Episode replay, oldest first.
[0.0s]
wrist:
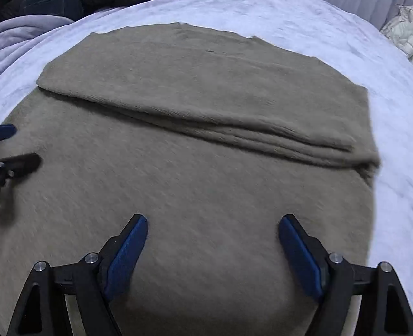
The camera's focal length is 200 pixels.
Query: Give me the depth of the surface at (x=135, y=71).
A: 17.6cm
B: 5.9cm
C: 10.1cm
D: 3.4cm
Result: A
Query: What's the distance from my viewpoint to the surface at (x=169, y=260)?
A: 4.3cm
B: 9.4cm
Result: B
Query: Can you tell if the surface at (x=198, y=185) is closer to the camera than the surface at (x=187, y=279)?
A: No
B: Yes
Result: A
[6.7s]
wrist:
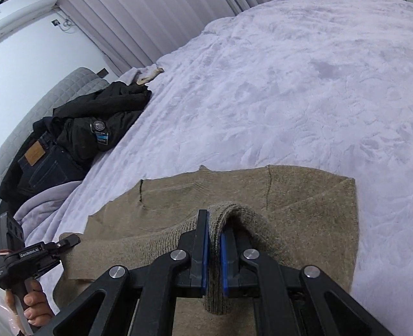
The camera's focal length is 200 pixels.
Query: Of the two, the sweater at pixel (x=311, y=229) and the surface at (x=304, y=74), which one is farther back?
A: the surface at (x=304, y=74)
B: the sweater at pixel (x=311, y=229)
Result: A
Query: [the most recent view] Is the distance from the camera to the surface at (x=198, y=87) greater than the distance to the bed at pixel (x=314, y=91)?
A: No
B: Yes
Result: B
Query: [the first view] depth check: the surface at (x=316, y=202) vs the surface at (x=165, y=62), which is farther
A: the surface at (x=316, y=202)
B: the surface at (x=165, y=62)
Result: B
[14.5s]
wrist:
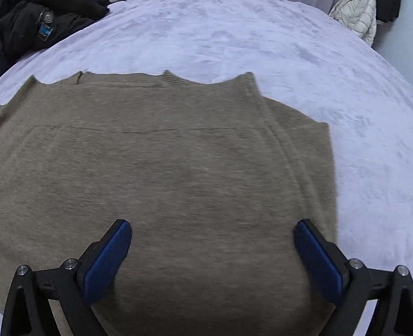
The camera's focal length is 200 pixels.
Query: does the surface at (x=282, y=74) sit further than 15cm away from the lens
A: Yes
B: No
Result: A
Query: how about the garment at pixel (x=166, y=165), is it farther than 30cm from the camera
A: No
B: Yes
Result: A
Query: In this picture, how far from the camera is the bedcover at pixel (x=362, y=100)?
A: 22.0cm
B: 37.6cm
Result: A
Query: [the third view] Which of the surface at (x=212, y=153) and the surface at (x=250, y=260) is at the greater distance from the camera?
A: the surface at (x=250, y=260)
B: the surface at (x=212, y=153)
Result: B
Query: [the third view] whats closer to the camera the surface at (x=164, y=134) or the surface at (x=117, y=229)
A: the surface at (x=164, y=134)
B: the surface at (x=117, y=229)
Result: B
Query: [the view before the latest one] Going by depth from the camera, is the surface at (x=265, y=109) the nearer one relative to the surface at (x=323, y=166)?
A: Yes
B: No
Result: B
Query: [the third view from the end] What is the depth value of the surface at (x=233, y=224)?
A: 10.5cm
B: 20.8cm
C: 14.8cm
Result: A
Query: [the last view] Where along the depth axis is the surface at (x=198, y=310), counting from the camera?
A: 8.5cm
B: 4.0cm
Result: A
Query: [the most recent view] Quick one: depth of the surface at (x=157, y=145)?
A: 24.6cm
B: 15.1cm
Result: B
